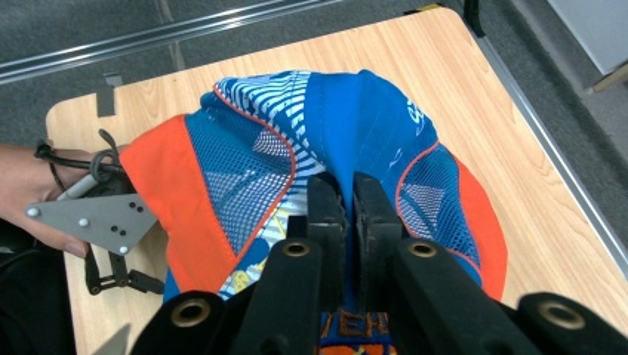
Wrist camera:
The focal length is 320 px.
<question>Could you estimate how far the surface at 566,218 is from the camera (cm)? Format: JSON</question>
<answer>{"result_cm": 40.2}</answer>
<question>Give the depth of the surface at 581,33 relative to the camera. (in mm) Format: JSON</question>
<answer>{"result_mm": 1173}</answer>
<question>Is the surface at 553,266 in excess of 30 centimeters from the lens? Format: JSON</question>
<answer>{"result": true}</answer>
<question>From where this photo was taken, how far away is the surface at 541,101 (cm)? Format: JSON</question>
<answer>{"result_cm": 119.7}</answer>
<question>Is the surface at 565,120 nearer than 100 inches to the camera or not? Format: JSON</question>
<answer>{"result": true}</answer>
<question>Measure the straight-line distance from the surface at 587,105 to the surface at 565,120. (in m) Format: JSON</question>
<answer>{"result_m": 0.120}</answer>
